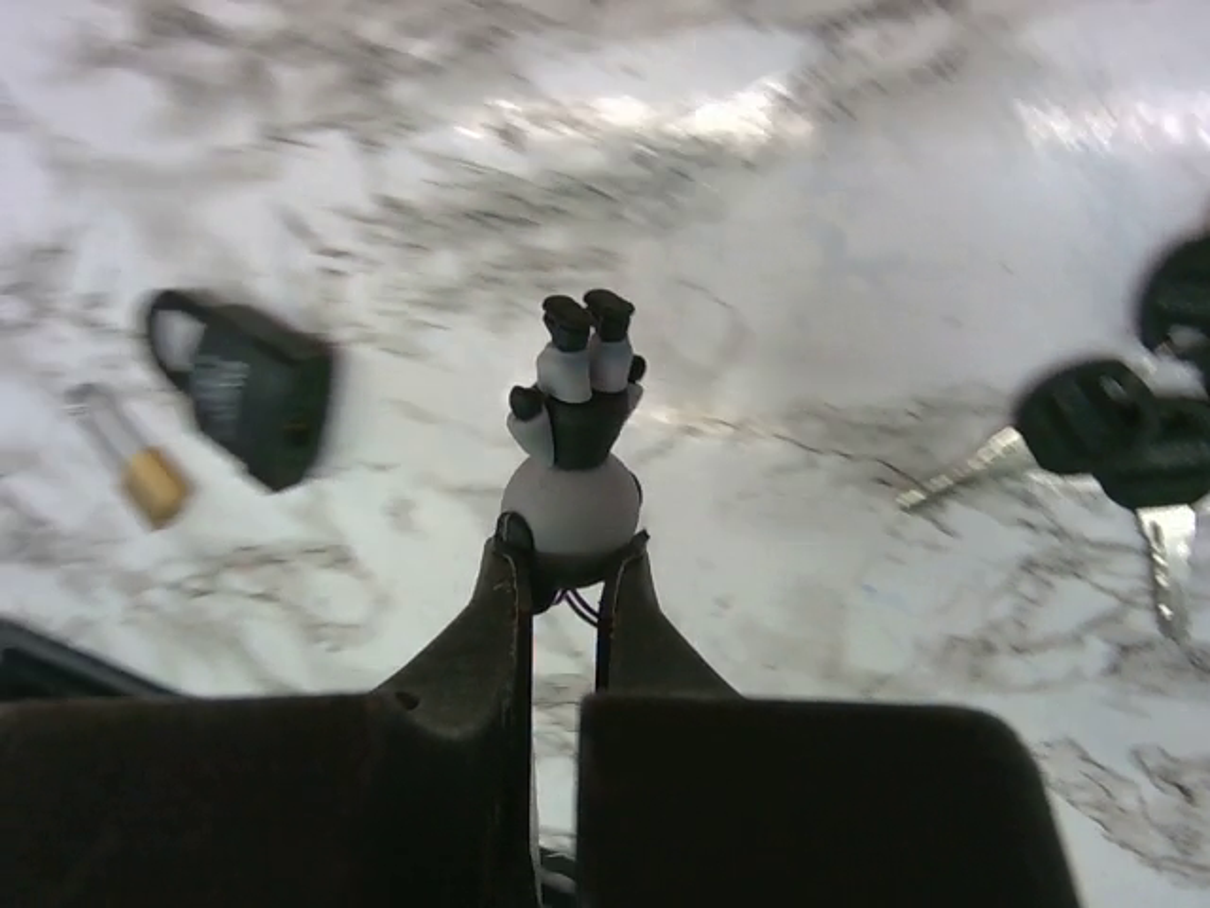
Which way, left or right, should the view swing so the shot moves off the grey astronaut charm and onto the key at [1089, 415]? Right
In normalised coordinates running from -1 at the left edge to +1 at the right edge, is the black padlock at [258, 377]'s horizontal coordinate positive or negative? Negative
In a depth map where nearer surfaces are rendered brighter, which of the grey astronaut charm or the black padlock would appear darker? The black padlock
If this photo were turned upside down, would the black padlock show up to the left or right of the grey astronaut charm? Right
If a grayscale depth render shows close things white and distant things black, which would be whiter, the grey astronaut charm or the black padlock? The grey astronaut charm
